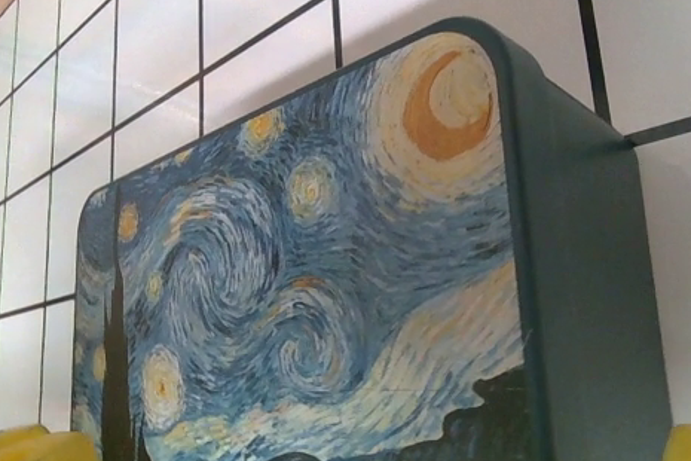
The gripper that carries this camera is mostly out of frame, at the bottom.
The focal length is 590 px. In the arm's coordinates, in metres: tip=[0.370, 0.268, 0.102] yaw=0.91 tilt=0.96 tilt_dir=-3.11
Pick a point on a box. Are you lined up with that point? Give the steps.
Box: pixel (338, 324)
Where the gripper would land if lowered vertically: (426, 451)
Error right in the image ≈ -0.020 m
Error up in the image ≈ 0.022 m
Image right, in the arm's axes = (cos(yaw), sin(yaw)) = (cos(0.91), sin(0.91)) = (0.614, 0.790)
Image up, in the arm's axes = (-sin(yaw), cos(yaw)) = (-0.790, 0.614)
Move = error right · image right + error up · image up = -0.020 · (0.614, 0.790) + 0.022 · (-0.790, 0.614) = (-0.030, -0.002) m
Target = tip + move = (0.370, 0.268) + (-0.030, -0.002) = (0.340, 0.266) m
Length of the move = √((-0.030)² + (-0.002)²) = 0.030 m
Lined up (within 0.02 m)? 0.030 ≥ 0.02, so no
